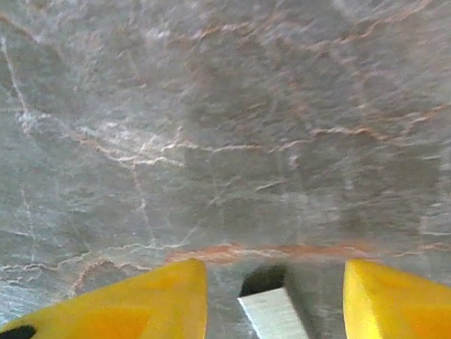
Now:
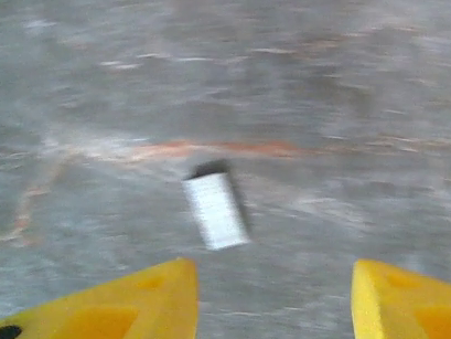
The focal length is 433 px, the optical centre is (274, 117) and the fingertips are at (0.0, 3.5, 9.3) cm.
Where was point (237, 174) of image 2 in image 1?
[302, 281]
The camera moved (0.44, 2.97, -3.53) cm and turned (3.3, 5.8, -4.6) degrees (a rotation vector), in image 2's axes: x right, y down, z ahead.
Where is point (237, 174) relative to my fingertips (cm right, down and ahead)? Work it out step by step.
In image 1: (302, 281)
Lens distortion: small
Corrected for the turn = (302, 281) rotated by (-3.3, -5.8, 4.6) degrees = (244, 310)
Parallax in y = 310 − 174 = 136 px
Pixels from centre = 310 − 117 = 193 px
Depth = (focal length × move down − pixels from centre × move ahead) ÷ parallax = (433 × 2.97 − 193 × (-3.53)) ÷ 136 = (1286.01 − (-681.29)) ÷ 136 = 1967.3 ÷ 136 = 14.5 cm
Right of the camera = (x − centre x) × depth ÷ focal length = (237 − 274) × 14.5 ÷ 433 = -1.2 cm
Down from the camera = (y − centre y) × depth ÷ focal length = (174 − 117) × 14.5 ÷ 433 = 1.9 cm
Offset = (right, down, depth) − fingertips = (-1.2, 1.9, 14.5) − (0.0, 3.5, 9.3) = (-1.2, -1.6, 5.2) cm
Between the fingers? no
